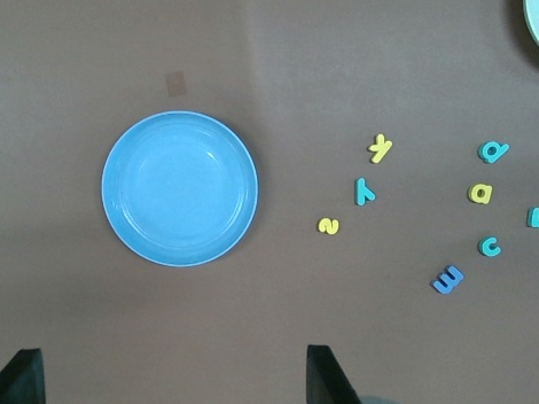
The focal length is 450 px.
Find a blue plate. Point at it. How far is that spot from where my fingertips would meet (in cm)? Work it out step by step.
Where the fingertips would meet: at (177, 355), depth ≈ 16.4 cm
Blue plate: at (178, 188), depth ≈ 57.9 cm
Ahead = object depth - fingertip depth = 57.9 - 16.4 = 41.5 cm
Right of the fingertips ≈ -2.5 cm
Down from the fingertips ≈ -6.1 cm
Total distance = √(ahead² + right² + down²) = √(41.5² + (-2.5)² + (-6.1)²) = 42.0 cm
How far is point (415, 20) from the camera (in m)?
0.556
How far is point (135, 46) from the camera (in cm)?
56.7
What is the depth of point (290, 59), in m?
0.564
